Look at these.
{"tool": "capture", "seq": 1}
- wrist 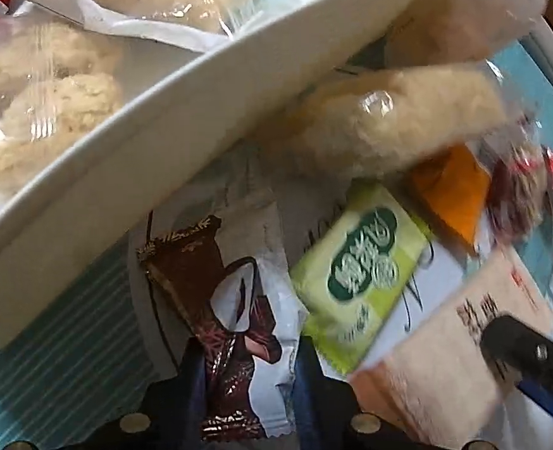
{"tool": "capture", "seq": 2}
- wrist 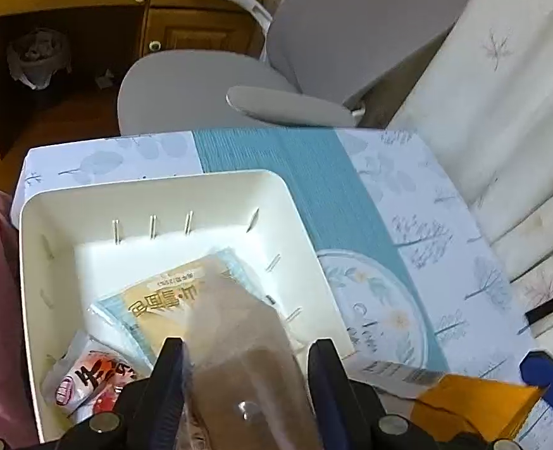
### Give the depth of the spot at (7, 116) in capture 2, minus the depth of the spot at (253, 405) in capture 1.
102.7 cm

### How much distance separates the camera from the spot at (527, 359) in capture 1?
11.6 cm

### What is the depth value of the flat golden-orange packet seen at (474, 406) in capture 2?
13.2 cm

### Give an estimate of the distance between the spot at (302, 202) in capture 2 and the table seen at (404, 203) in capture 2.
17.8 cm

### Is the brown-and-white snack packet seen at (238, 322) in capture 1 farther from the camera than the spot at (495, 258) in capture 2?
no

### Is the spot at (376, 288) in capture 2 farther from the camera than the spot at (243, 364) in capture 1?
yes

